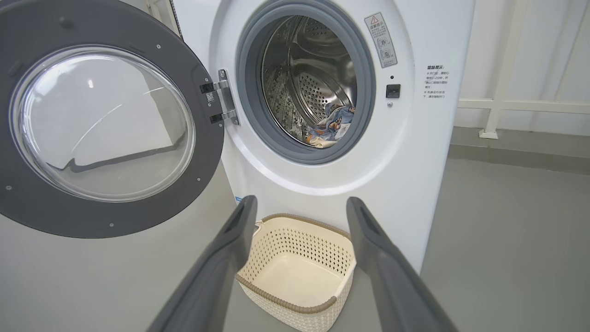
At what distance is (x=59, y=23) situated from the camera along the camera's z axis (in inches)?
12.83

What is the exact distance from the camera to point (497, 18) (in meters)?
0.772

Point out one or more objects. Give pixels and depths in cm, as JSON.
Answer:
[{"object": "metal hinge", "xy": [226, 97], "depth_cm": 54.8}, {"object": "steel drum", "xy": [313, 78], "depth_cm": 74.5}]

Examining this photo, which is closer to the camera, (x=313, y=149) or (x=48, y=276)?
(x=313, y=149)

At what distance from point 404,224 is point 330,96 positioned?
0.450 m

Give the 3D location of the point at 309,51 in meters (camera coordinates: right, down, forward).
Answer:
(0.047, -0.352, 0.706)

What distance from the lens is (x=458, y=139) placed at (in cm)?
97.4

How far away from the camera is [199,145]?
1.736ft

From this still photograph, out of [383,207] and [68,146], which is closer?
[68,146]

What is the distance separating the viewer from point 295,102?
75.3 centimetres

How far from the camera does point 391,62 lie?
0.351 metres

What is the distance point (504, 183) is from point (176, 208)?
3.623 ft

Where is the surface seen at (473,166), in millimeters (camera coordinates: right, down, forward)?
(770, 8, 962)

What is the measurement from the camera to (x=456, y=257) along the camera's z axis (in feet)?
1.906

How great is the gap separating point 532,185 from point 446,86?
838 mm

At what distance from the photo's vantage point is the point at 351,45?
1.199 feet

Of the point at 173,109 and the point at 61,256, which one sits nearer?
the point at 173,109

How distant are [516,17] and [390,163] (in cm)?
81.7
